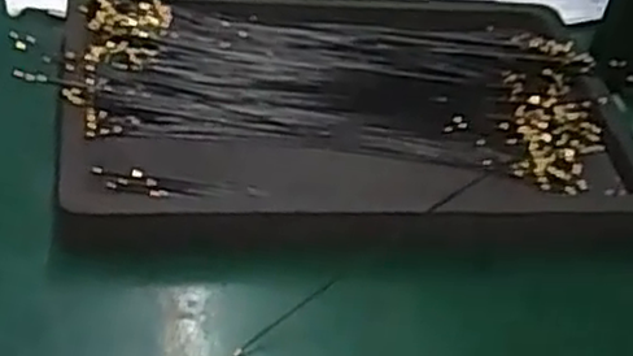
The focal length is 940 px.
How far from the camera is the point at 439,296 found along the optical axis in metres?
0.35

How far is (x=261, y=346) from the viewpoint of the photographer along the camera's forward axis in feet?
1.09

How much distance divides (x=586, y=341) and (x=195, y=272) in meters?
0.15

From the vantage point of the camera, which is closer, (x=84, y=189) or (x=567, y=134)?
(x=84, y=189)

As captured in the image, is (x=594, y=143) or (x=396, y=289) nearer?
(x=396, y=289)

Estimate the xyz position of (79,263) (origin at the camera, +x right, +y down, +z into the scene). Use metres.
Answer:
(-0.089, 0.032, 0.347)

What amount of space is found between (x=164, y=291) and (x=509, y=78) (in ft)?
0.64

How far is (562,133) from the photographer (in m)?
0.42

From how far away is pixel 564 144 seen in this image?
417mm

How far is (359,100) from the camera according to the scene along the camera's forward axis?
426 mm

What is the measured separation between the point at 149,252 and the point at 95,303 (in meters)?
0.03

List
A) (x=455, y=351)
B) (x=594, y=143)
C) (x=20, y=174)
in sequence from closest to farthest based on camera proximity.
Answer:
(x=455, y=351)
(x=20, y=174)
(x=594, y=143)

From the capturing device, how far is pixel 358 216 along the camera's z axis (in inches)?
14.32

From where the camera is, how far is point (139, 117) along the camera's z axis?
39.5cm

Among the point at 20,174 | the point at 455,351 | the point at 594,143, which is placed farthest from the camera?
the point at 594,143

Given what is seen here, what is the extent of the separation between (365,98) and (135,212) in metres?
0.13

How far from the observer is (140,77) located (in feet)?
1.35

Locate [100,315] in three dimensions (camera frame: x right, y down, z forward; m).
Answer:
(-0.078, 0.049, 0.333)

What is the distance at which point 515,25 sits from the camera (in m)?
0.49

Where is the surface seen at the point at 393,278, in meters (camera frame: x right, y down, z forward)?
(0.029, 0.038, 0.352)

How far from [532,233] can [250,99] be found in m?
0.13

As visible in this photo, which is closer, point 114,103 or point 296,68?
point 114,103

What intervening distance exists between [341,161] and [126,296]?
109 mm
